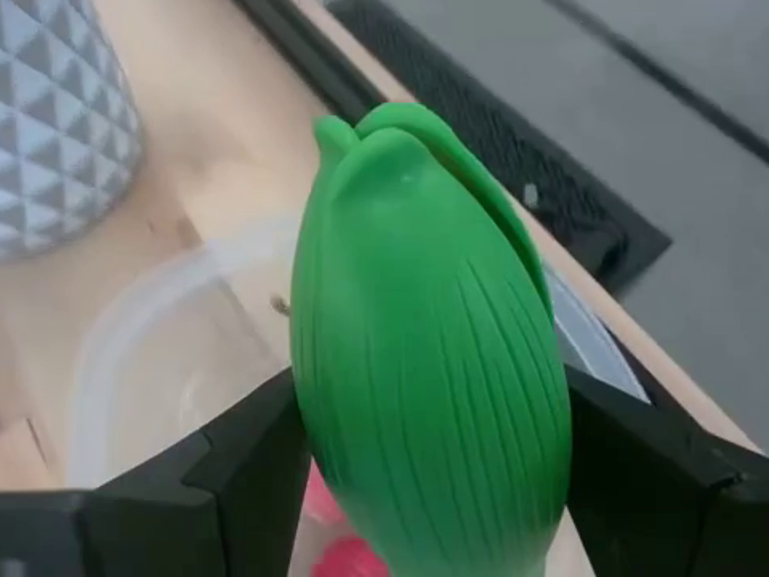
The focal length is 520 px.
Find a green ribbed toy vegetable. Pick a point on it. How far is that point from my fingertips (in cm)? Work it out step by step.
Where the fingertips would meet: at (427, 381), depth ≈ 10.9 cm
Green ribbed toy vegetable: at (423, 353), depth ≈ 7.1 cm
Ahead = object depth - fingertip depth = 7.1 - 10.9 = -3.8 cm
Right of the fingertips ≈ -0.4 cm
Down from the fingertips ≈ -1.0 cm
Distance = √(ahead² + right² + down²) = √((-3.8)² + (-0.4)² + (-1.0)²) = 3.9 cm
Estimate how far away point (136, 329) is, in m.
0.172
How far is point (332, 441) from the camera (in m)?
0.078
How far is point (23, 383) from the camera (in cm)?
20.8
